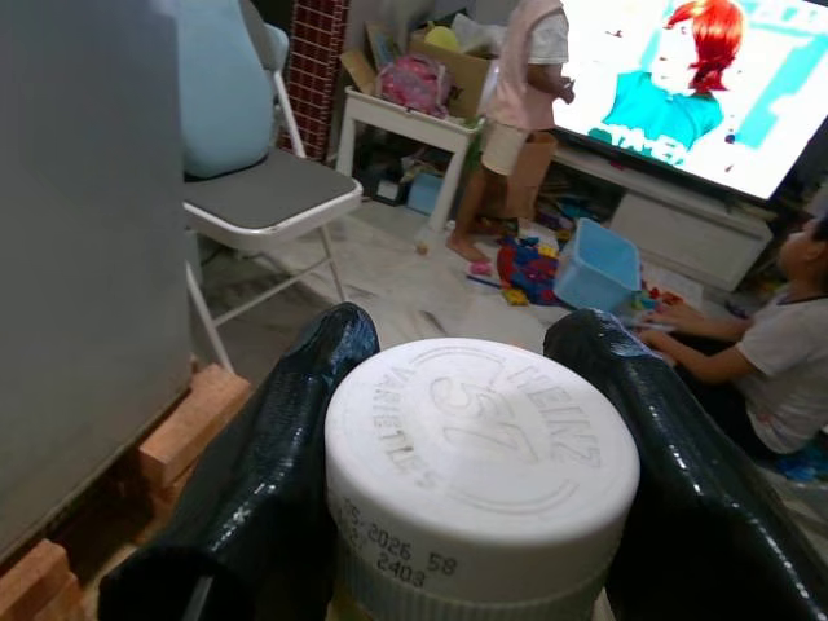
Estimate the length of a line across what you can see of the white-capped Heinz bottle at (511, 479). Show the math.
Actual span ≈ 3.5 cm
Edges: (326, 479), (639, 479)
Apparent span = 639 − 326 = 313 px
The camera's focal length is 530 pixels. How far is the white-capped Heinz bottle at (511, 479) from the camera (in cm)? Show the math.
Distance = focal length × actual span / apparent span = 530 × 3.5 / 313 = 5.9 cm
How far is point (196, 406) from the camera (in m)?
0.838
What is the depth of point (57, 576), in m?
0.632
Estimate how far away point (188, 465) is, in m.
0.814
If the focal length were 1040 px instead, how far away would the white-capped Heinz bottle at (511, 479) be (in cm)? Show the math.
Distance = focal length × actual span / apparent span = 1040 × 3.5 / 313 = 11.6 cm
